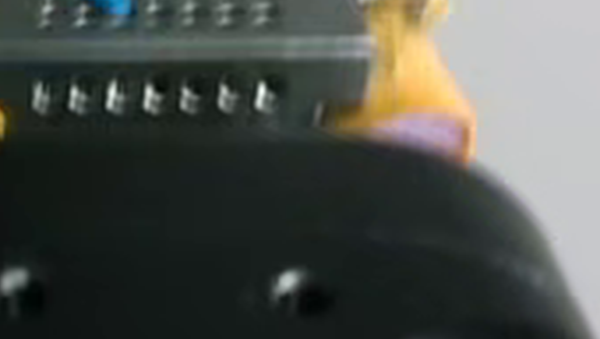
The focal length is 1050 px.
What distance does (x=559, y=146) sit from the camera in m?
0.389

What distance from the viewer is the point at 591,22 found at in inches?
14.57

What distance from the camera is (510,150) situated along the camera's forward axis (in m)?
0.387

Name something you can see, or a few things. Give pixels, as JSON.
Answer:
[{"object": "connector", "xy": [160, 54]}]

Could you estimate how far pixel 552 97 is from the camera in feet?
1.248
